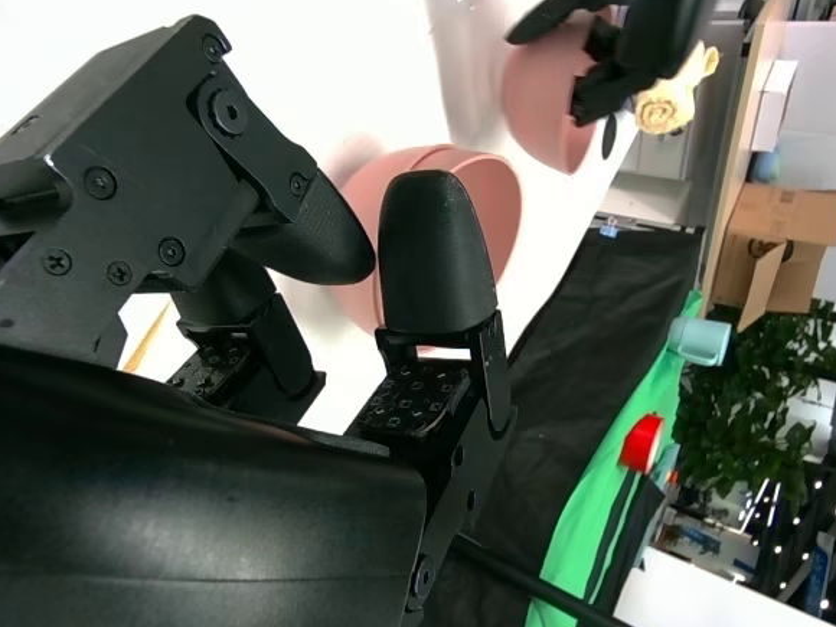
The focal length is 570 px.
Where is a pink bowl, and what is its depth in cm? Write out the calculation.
Location: (542, 71)
Endpoints: (547, 35), (549, 165)
Apparent span = sqrt((549 - 547)^2 + (165 - 35)^2) = 130 px
True span: about 8.7 cm
Distance from the camera = focal length * true span / apparent span = 570 * 8.7 / 130 = 38.1 cm
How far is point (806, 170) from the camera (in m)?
1.86
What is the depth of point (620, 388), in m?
0.93
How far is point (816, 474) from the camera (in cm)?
386.9
